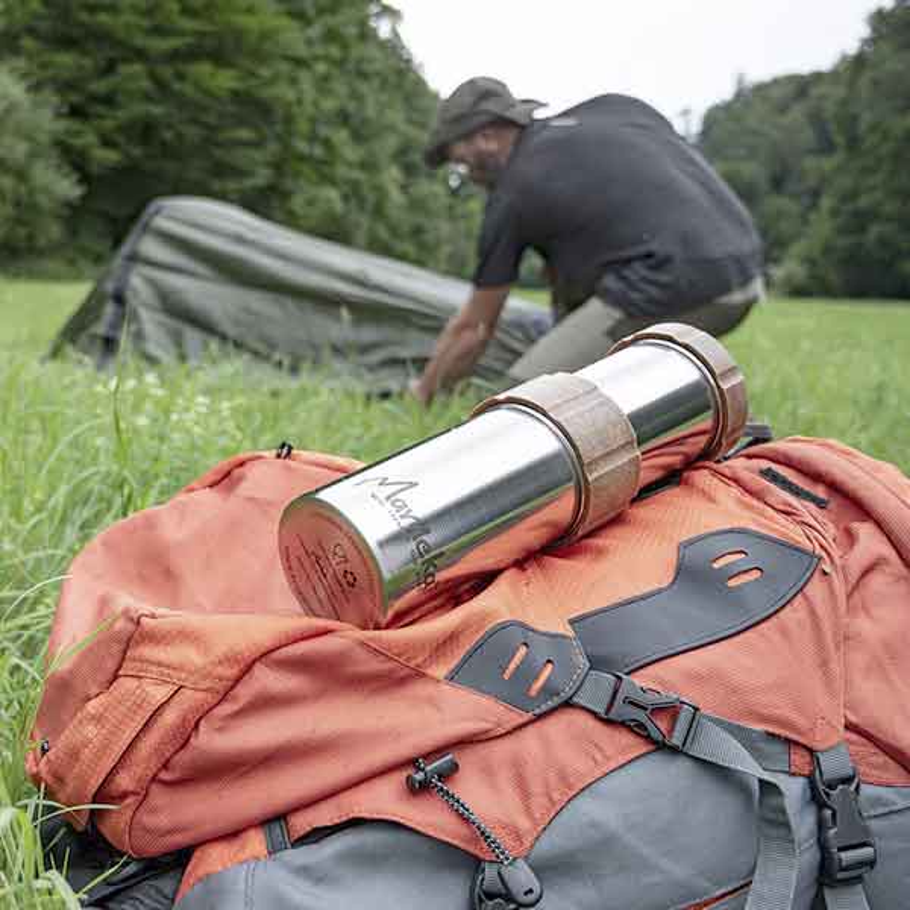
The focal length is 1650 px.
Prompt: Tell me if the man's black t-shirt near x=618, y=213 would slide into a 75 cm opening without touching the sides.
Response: Yes.

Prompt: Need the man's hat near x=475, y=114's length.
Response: 31 cm.

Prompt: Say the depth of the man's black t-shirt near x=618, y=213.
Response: 379 cm.

